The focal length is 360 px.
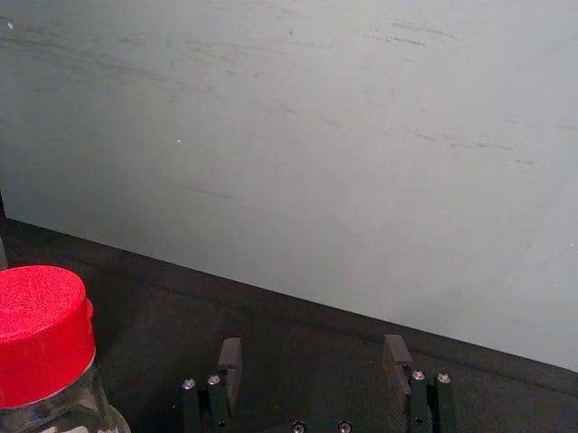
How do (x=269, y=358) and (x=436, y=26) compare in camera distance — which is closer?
(x=269, y=358)

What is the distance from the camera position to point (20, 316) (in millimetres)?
82

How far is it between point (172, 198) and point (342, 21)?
0.432 metres

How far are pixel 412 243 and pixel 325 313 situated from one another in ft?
1.103

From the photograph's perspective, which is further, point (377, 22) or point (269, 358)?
point (377, 22)

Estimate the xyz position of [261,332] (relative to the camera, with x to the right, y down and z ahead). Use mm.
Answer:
(-24, 104, 321)

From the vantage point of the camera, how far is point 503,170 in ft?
1.804

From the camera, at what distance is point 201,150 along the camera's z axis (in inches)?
25.15

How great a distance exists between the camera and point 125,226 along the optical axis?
747mm

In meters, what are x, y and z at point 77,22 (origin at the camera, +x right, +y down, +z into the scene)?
(-0.353, -0.327, 0.589)

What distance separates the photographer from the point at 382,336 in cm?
34.0

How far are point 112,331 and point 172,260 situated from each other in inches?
18.54

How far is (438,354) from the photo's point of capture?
331mm

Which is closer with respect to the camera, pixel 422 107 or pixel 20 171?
pixel 422 107

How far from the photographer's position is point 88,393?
0.099m

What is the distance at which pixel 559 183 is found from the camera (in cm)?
54.1

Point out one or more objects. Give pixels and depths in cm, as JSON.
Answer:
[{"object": "bottle", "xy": [44, 338], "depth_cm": 8.1}]

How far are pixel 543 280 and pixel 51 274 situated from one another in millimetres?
727
